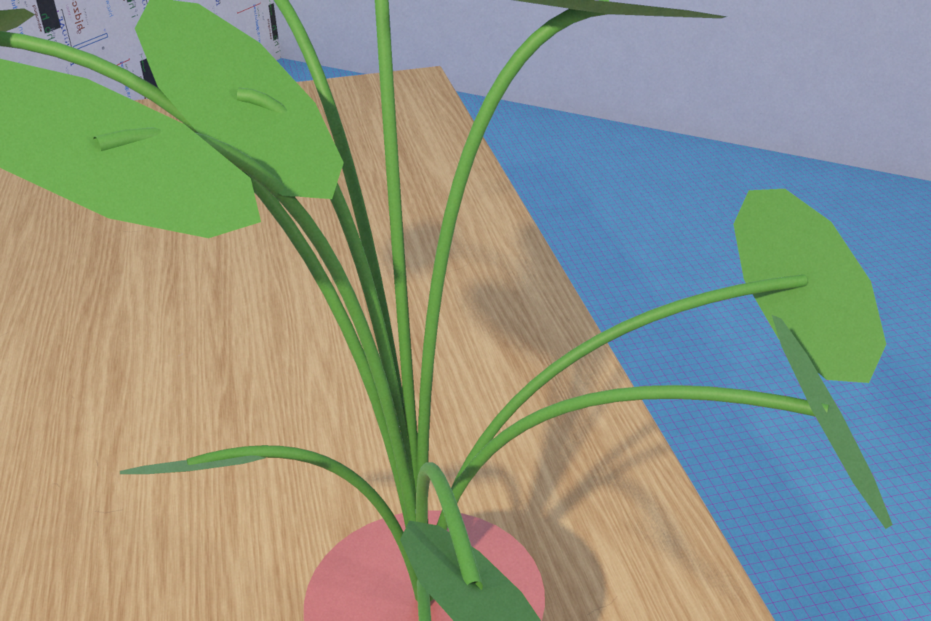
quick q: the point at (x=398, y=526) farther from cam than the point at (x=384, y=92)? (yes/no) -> Yes
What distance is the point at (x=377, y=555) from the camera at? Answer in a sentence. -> The photo places the point at (x=377, y=555) at a depth of 40.5 centimeters.
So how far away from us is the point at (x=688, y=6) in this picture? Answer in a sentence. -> The z-distance from the camera to the point at (x=688, y=6) is 255.1 centimeters.
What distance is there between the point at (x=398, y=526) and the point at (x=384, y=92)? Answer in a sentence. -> The vector from the point at (x=398, y=526) to the point at (x=384, y=92) has a length of 15.5 centimeters.
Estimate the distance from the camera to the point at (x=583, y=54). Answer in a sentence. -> The estimated depth of the point at (x=583, y=54) from the camera is 276.4 centimeters.
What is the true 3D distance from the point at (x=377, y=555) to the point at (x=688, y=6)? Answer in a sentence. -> The distance separating the point at (x=377, y=555) and the point at (x=688, y=6) is roughly 238.3 centimeters.
